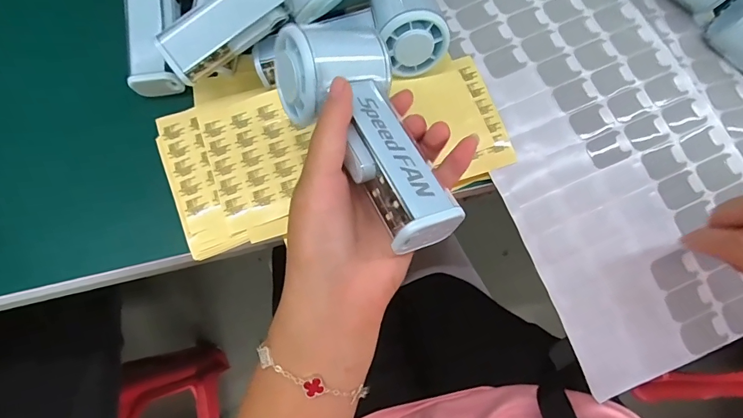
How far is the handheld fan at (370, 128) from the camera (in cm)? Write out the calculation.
Edge pixels: (306, 24), (413, 251)
Actual size ≈ 14.5 cm
Size in the image = √((413 − 306)² + (251 − 24)²) = 251 px
Focal length ≈ 410 px
Distance from the camera = focal length × actual size ÷ size in the image = 410 × 14.5 ÷ 251 = 23.7 cm
